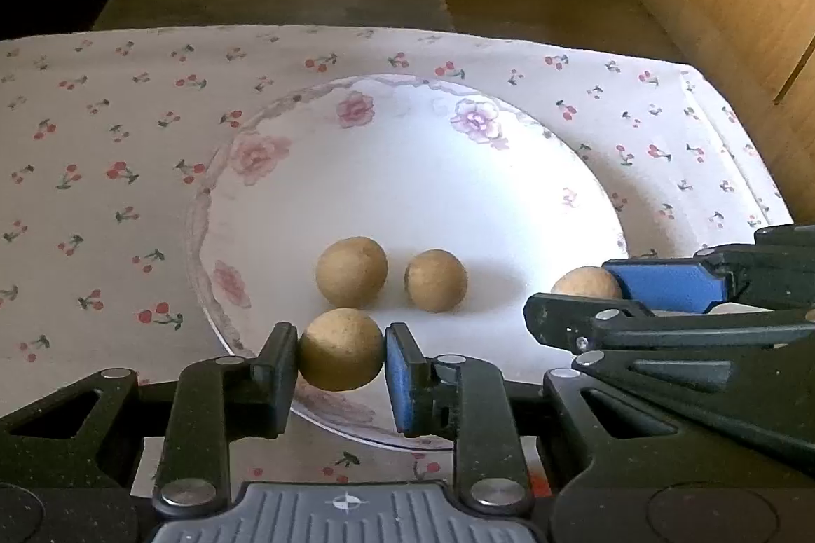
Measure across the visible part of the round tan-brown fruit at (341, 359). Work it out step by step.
Actual span ~ 2.4 cm
Endpoints: (341, 308), (341, 390)
Span in pixels = 390 - 308 = 82 px
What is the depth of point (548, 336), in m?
0.166
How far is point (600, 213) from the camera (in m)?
0.219
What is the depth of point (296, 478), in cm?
17.4
